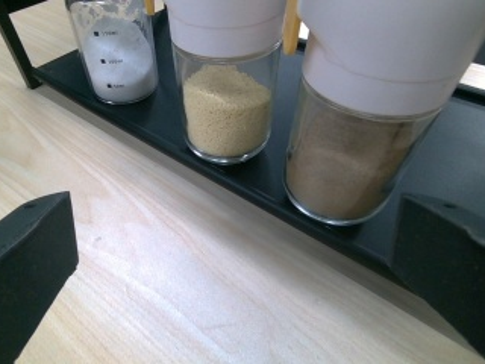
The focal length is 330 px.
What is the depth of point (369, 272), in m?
0.168
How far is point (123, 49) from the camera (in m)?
0.237
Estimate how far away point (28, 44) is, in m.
0.372
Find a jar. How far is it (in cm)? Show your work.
Position in the image: (109, 21)
Edges: (79, 54), (153, 44)
Size in the image = √((153 - 79)² + (54 - 44)²) = 75 px
True size ≈ 5.5 cm
Distance = focal length · true size / size in the image = 330 · 5.5 / 75 = 24.2 cm
